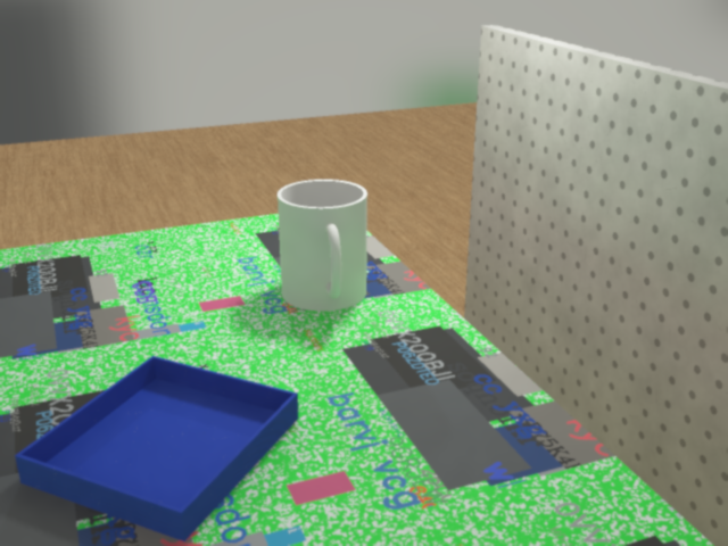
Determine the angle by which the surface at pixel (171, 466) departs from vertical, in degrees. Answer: 90 deg.
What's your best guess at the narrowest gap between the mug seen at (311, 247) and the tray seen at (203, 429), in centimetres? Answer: 15 cm.
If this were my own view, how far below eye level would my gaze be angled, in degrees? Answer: 24 deg.
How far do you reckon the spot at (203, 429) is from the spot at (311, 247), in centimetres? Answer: 23 cm.
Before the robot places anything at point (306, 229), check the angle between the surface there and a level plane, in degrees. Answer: 90 deg.
